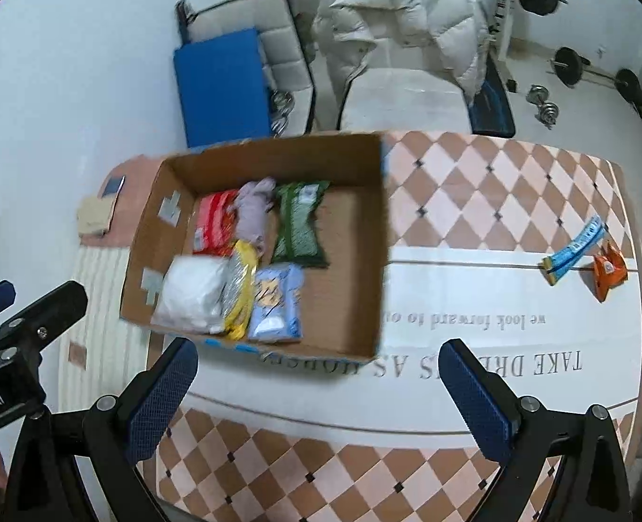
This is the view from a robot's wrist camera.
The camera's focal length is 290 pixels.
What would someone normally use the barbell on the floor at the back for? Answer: Lifting weights for exercise
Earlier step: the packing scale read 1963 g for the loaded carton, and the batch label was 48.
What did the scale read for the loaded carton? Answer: 1963 g
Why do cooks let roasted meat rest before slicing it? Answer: Resting helps the meat keep more of its juices when it is cut.
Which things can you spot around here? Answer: Cardboard box, snack packets, patterned tablecloth, chairs, dumbbells, barbell, robot grippers
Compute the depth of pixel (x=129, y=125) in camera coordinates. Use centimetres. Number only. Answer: 63.2
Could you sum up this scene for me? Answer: Two black robot grippers reach over a table with a diamond-patterned cloth, where an open cardboard box holds several colourful packets and two more lie to the right.
